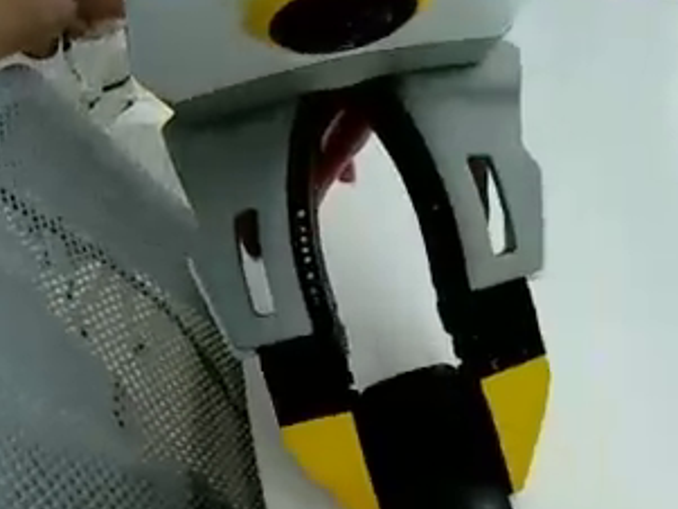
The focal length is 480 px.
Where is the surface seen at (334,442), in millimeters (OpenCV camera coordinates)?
(-3, 50, 122)

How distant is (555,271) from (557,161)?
3.88 inches

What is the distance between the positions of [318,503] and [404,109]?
0.13m

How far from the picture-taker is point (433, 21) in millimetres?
80

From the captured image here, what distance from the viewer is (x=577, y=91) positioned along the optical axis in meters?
0.34

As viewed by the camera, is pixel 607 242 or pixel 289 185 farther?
pixel 607 242

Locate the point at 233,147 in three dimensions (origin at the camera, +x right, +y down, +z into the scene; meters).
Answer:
(-0.026, -0.026, 0.112)

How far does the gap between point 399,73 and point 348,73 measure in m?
0.01

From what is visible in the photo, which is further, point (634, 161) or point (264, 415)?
point (634, 161)

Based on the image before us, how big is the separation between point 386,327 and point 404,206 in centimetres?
8.2

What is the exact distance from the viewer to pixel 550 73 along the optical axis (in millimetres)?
368

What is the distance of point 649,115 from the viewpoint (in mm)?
301

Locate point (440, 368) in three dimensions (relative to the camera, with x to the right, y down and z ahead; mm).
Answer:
(35, 39, 157)

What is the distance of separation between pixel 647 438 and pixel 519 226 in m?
0.10

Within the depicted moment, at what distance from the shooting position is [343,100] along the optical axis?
0.13 m

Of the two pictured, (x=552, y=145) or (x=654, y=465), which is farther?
(x=552, y=145)

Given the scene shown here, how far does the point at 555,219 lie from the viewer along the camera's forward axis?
0.23m

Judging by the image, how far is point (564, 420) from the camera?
0.489 ft

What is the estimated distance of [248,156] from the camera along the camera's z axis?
113 millimetres

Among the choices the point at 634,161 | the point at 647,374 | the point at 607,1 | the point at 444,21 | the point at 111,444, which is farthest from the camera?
the point at 607,1

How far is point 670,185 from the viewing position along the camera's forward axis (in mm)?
236

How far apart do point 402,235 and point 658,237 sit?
0.438 ft

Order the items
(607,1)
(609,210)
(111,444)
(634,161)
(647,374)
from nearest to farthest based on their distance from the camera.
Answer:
(647,374) → (111,444) → (609,210) → (634,161) → (607,1)
